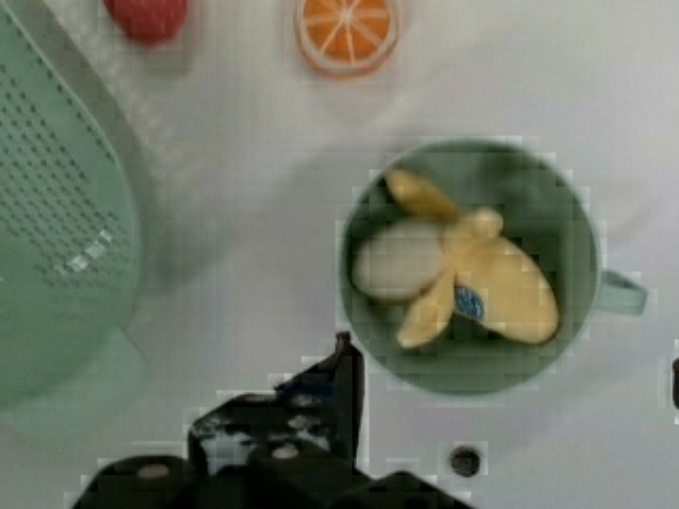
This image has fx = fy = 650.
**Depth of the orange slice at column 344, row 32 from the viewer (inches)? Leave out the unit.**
13.7

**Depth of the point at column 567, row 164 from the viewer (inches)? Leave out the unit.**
14.2

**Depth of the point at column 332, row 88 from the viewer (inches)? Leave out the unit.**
14.8

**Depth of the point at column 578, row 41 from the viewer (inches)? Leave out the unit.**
14.3

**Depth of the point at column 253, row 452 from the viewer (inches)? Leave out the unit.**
4.1

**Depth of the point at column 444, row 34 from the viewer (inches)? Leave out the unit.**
14.6

